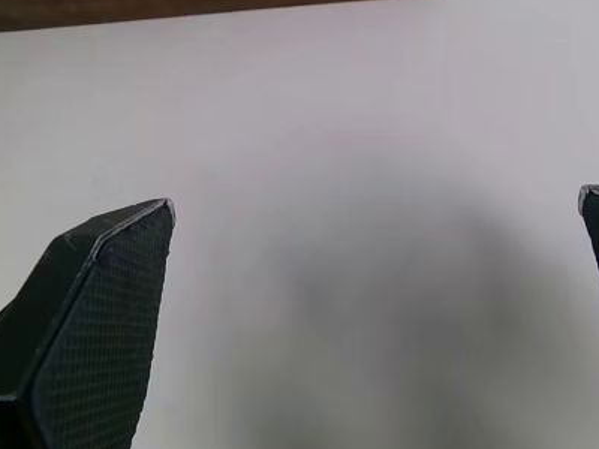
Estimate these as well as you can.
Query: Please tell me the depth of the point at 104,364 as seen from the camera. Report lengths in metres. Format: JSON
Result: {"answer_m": 0.074}
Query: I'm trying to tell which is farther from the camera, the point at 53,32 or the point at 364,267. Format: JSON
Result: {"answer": "point at 53,32"}
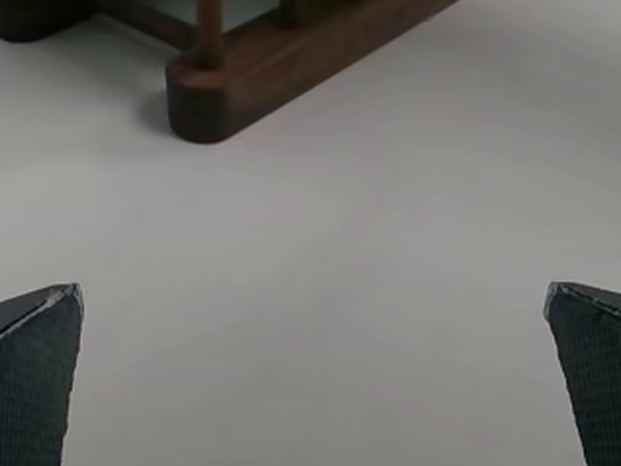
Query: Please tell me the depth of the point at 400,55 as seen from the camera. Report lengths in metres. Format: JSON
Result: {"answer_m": 0.285}
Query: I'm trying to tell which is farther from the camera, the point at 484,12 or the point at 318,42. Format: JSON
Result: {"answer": "point at 484,12"}
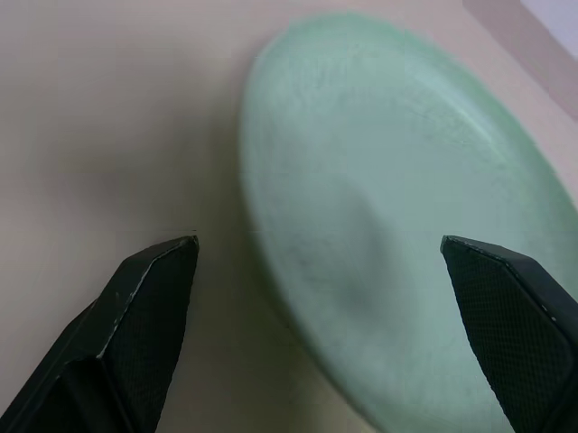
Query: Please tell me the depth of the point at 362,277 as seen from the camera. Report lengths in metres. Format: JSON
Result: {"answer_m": 0.125}
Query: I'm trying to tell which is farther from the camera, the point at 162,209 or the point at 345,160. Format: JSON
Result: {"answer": "point at 345,160"}
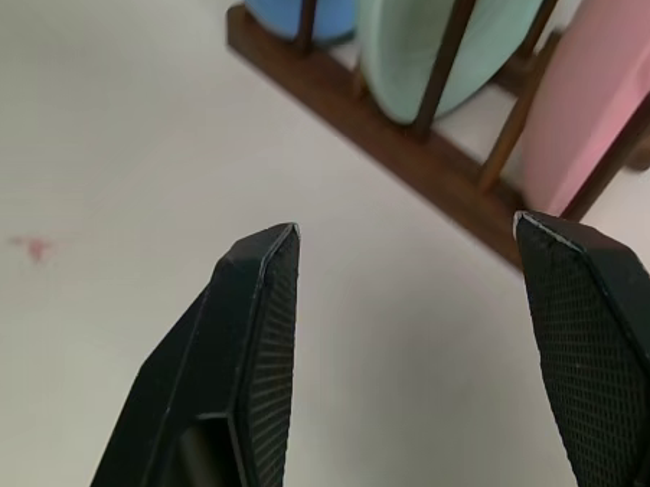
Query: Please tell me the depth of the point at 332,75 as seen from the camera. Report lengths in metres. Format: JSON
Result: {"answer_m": 0.277}
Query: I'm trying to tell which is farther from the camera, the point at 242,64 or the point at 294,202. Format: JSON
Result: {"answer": "point at 242,64"}
